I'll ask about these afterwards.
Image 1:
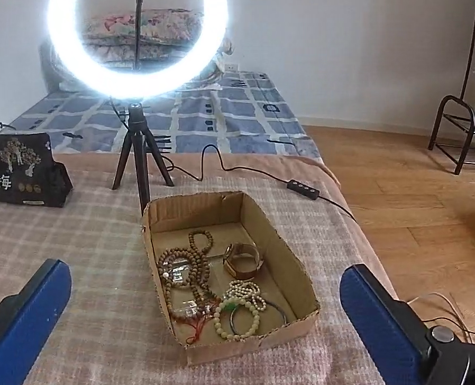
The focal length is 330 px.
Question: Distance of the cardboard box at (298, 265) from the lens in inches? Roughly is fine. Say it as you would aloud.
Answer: sixteen inches

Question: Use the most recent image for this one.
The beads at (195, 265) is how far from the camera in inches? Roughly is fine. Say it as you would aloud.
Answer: eighteen inches

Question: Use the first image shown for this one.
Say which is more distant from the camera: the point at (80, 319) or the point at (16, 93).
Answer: the point at (16, 93)

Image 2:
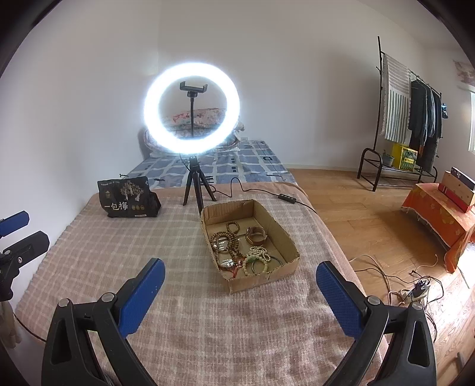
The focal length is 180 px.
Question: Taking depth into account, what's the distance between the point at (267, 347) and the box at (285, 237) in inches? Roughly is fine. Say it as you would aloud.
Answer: ten inches

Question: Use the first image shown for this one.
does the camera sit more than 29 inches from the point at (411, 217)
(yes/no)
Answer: yes

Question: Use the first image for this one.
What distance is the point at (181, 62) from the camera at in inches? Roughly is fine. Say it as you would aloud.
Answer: eighteen inches

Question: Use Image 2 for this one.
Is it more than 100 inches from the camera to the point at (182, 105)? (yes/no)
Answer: no

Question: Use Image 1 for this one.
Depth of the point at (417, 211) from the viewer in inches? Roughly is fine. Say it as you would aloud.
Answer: forty-nine inches

